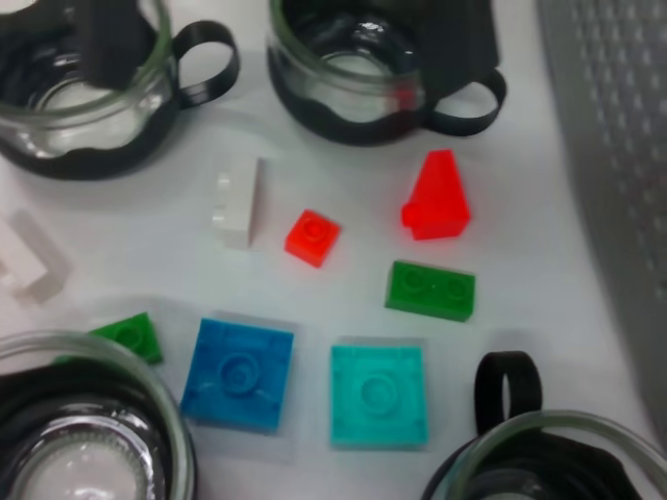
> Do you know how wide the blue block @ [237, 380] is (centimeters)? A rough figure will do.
3 centimeters wide.
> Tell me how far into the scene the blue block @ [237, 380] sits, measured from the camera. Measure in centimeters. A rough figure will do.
It's 21 centimeters away.
